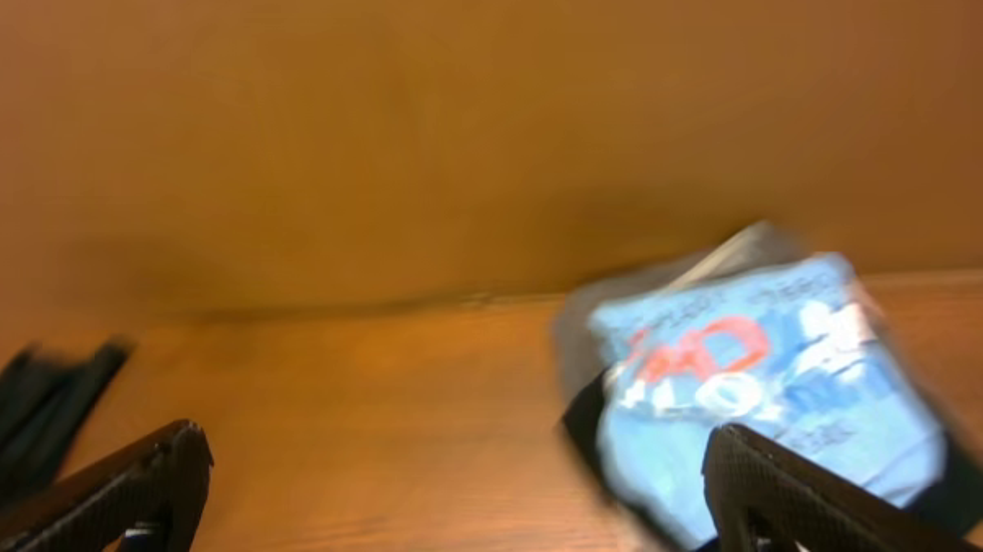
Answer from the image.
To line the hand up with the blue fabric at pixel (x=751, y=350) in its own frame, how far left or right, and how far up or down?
right: 0.242 m / down: 0.180 m
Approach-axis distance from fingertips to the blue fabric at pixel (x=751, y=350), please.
0.293 m
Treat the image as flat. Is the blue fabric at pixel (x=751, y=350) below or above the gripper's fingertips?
above
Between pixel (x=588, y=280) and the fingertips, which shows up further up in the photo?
pixel (x=588, y=280)
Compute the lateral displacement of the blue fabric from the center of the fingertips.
right: 0.242 m
